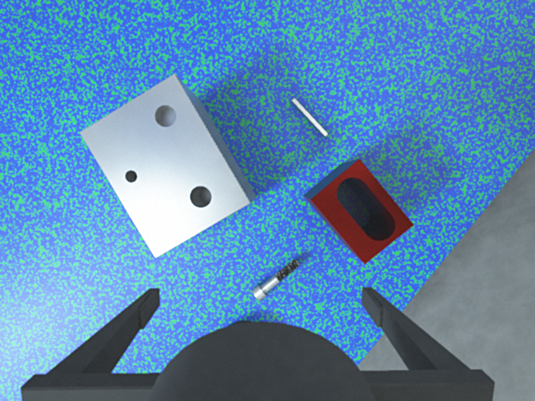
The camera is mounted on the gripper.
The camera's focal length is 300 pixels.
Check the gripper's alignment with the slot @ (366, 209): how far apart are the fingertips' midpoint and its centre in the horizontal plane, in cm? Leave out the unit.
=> 9
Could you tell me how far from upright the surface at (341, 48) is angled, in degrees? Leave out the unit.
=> 90
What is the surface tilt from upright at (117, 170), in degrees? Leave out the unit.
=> 90
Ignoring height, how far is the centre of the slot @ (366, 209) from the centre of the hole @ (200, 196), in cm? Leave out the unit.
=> 13
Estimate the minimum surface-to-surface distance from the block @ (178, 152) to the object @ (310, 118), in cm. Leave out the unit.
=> 8
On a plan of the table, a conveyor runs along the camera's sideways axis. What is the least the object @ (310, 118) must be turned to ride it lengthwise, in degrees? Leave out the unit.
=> 46
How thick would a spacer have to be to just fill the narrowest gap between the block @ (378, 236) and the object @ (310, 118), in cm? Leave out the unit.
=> 3
